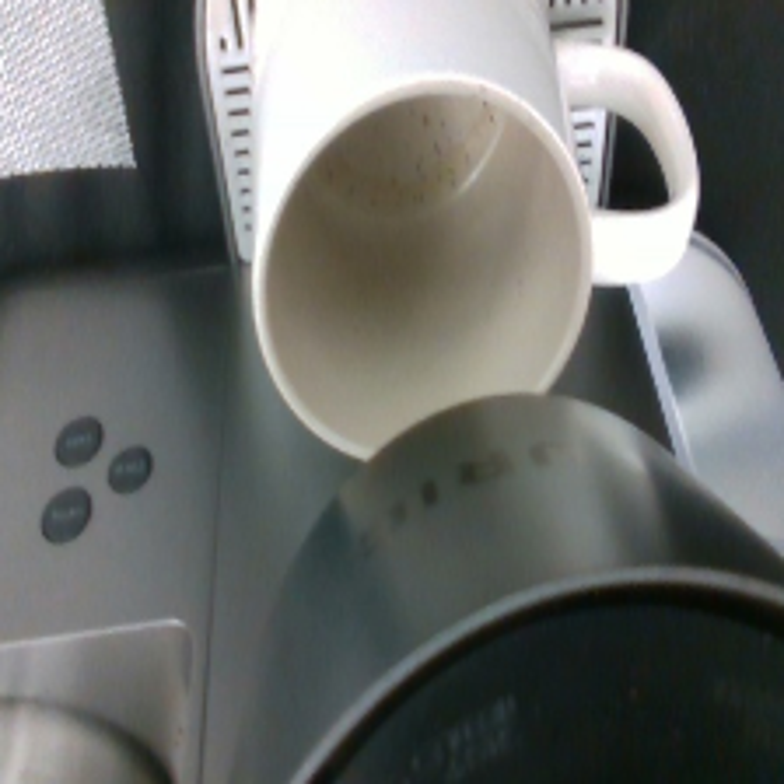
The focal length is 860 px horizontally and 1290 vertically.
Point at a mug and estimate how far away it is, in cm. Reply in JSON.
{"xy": [428, 236], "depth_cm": 31.5}
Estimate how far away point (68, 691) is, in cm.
27.3
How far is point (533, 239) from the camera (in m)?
0.27
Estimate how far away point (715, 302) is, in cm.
34.6
